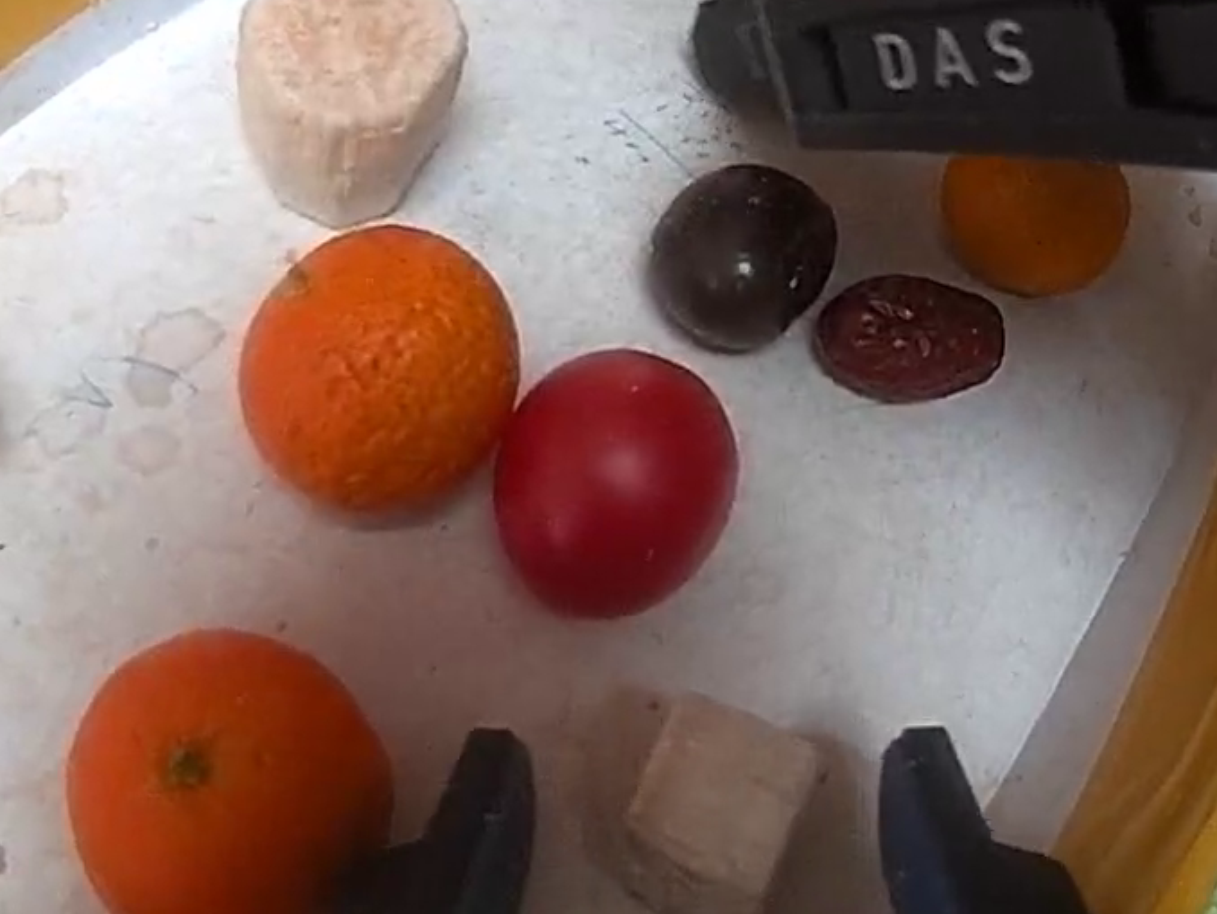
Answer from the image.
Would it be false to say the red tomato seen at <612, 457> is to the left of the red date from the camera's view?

No

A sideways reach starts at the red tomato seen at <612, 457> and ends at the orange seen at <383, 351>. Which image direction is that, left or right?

Left

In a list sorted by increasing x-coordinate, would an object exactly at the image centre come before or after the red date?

Before

